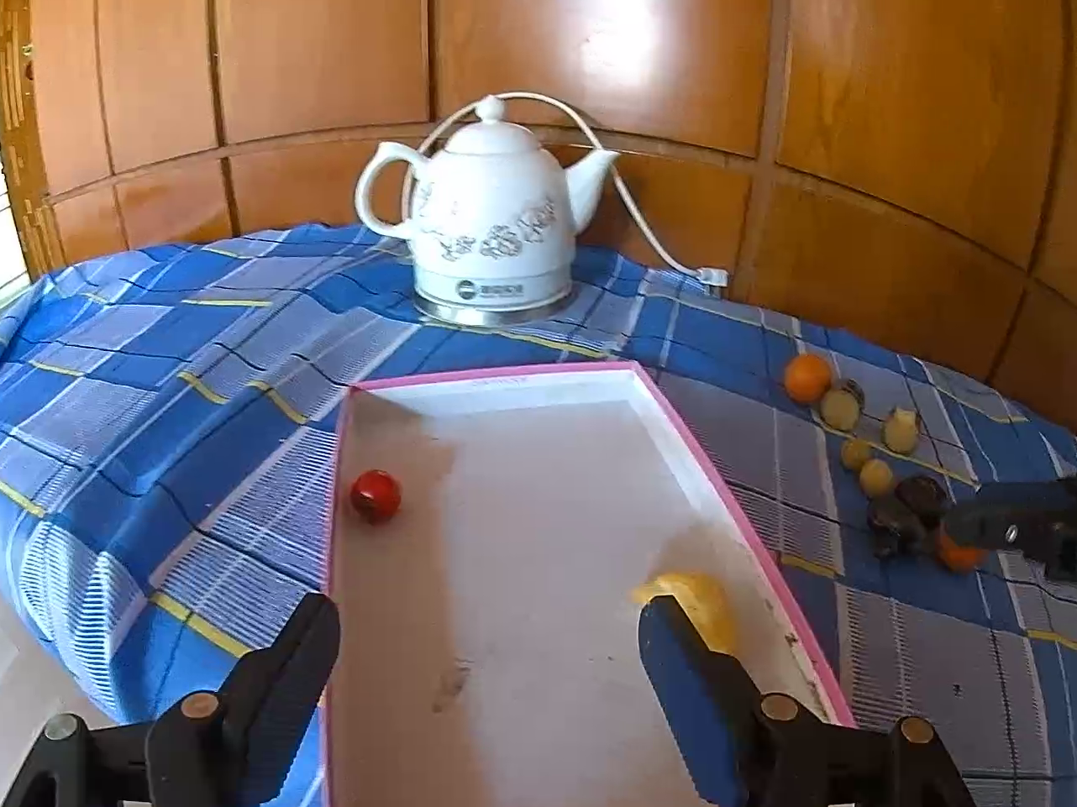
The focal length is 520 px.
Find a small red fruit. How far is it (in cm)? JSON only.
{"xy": [376, 495], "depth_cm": 24.8}
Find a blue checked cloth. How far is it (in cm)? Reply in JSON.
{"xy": [156, 397], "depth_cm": 33.6}
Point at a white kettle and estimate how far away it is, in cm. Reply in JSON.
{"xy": [492, 214], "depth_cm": 38.0}
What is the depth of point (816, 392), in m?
0.343
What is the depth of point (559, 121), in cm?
48.0
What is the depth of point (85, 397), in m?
0.378
